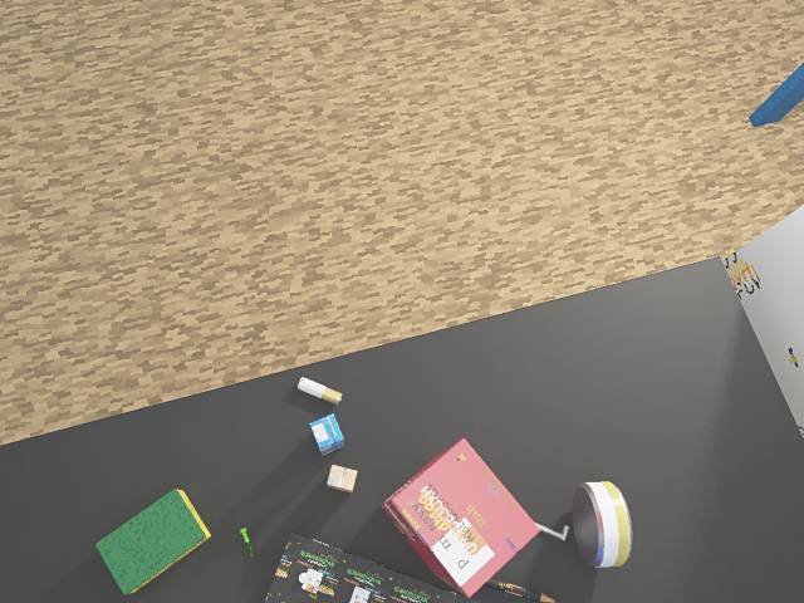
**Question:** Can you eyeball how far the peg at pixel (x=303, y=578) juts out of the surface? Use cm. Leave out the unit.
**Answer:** 0.6

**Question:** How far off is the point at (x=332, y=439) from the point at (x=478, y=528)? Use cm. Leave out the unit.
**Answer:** 20.7

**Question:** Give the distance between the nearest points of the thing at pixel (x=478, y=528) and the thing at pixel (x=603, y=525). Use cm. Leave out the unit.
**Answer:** 9.5

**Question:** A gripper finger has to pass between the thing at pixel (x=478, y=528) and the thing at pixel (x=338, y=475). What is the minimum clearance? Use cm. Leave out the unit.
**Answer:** 3.4

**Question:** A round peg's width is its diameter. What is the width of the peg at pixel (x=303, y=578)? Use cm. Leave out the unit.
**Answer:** 0.9

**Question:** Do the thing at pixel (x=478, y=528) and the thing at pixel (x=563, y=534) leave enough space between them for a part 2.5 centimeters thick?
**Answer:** yes

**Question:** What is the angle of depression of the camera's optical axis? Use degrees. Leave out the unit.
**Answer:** 71

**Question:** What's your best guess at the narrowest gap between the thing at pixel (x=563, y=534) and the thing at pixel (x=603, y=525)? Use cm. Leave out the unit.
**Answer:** 0.5

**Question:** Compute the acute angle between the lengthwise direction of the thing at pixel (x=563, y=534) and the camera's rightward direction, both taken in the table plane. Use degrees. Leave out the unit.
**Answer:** 22

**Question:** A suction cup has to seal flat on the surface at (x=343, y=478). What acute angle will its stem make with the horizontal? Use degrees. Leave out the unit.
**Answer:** 90

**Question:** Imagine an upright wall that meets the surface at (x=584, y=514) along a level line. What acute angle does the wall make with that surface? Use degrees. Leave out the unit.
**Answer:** 0

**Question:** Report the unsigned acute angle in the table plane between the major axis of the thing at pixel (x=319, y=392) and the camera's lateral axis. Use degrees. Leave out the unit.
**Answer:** 22

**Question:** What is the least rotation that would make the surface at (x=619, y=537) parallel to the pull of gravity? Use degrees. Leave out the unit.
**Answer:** 73

